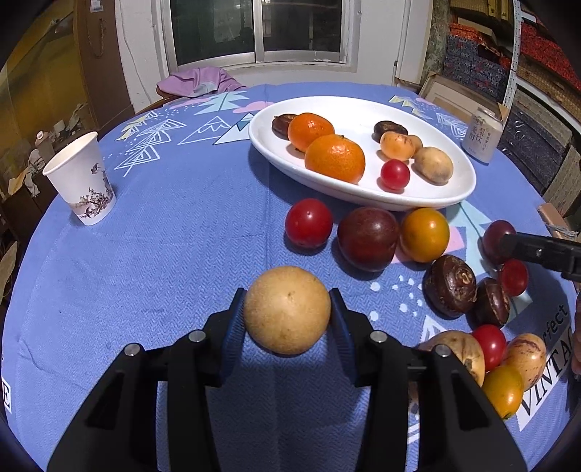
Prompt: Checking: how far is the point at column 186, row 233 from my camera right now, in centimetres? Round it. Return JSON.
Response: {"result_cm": 16}

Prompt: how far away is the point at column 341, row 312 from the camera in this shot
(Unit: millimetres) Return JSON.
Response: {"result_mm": 96}

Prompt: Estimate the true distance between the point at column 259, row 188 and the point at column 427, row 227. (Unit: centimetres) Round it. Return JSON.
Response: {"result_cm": 14}

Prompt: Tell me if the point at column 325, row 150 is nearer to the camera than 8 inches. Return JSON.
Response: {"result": true}

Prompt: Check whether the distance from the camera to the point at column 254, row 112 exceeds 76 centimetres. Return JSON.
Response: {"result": false}

